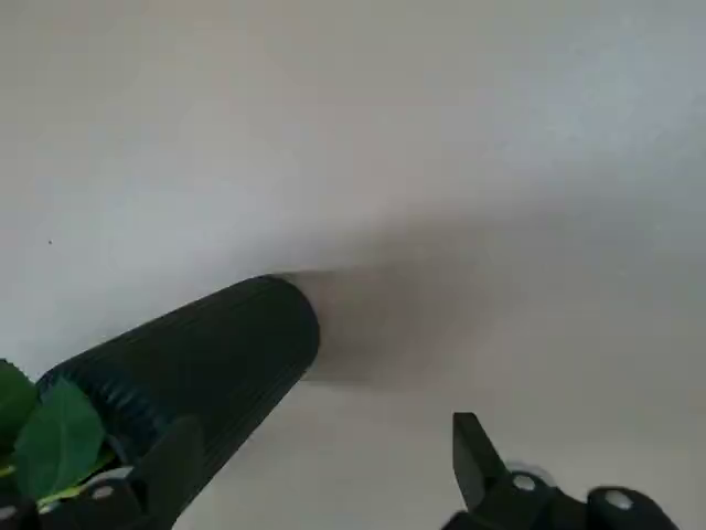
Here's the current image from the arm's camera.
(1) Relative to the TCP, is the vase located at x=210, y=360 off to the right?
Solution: No.
